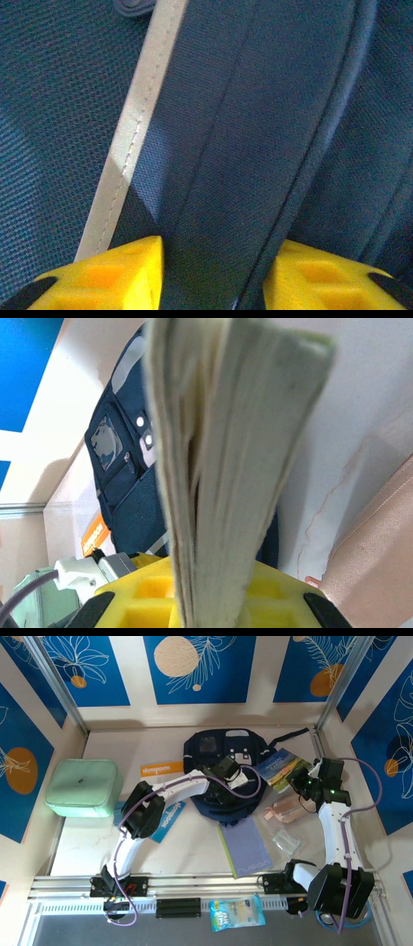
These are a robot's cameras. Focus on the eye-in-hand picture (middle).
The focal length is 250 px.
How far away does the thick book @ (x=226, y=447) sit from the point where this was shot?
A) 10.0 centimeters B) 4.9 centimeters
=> B) 4.9 centimeters
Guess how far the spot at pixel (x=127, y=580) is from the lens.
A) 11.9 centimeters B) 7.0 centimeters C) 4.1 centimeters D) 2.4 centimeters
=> B) 7.0 centimeters
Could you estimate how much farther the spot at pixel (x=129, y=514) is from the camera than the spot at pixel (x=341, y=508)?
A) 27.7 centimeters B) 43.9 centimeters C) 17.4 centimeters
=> C) 17.4 centimeters
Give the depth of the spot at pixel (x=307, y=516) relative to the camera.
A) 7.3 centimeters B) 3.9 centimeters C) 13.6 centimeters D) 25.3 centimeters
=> D) 25.3 centimeters
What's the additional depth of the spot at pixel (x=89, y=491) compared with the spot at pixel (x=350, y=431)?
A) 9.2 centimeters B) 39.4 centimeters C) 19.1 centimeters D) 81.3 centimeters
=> B) 39.4 centimeters
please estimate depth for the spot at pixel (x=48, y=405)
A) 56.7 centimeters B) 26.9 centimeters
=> A) 56.7 centimeters
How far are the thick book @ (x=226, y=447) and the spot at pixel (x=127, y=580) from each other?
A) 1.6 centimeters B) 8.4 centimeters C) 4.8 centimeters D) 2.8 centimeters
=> C) 4.8 centimeters
